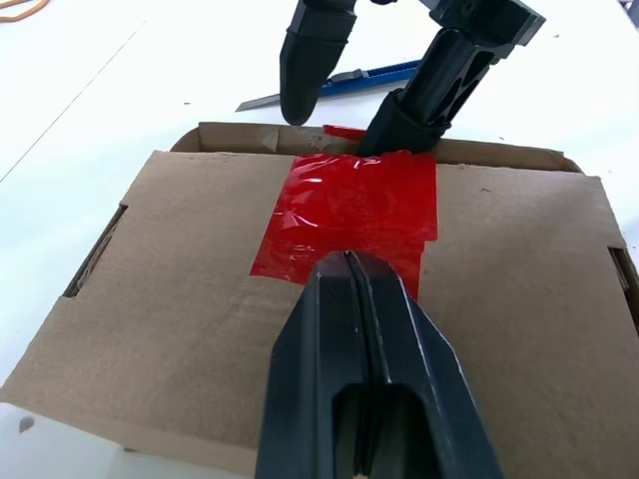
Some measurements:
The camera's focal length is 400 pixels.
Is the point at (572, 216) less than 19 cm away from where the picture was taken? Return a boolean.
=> true
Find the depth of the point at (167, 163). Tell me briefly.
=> In camera coordinates, the point at (167, 163) has a depth of 13.6 cm.
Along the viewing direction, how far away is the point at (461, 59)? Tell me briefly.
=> The range from the camera to the point at (461, 59) is 12.3 cm.
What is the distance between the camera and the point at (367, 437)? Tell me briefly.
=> From where the picture was taken, the point at (367, 437) is about 6.1 cm away.
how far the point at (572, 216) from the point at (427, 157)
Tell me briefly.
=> From the point at (572, 216) to the point at (427, 157) it is 4.7 cm.
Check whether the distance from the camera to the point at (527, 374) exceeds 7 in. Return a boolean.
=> false
